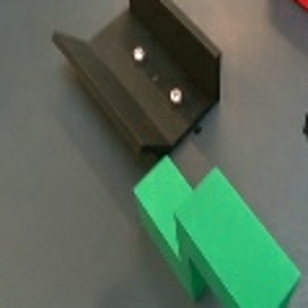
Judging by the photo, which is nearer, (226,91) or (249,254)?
(249,254)

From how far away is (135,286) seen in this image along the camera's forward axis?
30.2 centimetres

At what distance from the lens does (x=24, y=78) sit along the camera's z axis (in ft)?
1.278

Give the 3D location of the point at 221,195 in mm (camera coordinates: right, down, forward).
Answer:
(36, 16, 211)

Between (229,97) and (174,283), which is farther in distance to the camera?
(229,97)

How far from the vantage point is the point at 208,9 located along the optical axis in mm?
398

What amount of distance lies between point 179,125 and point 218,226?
0.475 feet

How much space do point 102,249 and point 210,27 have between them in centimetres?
18.9

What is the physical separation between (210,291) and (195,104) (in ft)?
0.393

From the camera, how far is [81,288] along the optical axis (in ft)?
1.005

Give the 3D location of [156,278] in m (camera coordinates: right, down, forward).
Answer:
(0.003, 0.068, 0.302)

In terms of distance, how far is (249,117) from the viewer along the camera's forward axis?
0.343 m

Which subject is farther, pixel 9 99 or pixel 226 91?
pixel 9 99

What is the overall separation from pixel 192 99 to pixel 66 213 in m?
0.125

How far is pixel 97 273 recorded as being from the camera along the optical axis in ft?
1.015

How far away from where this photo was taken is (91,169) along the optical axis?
13.52 inches

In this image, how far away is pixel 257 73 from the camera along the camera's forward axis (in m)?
0.360

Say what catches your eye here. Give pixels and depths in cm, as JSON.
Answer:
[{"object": "fixture", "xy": [141, 68], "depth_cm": 37.0}]
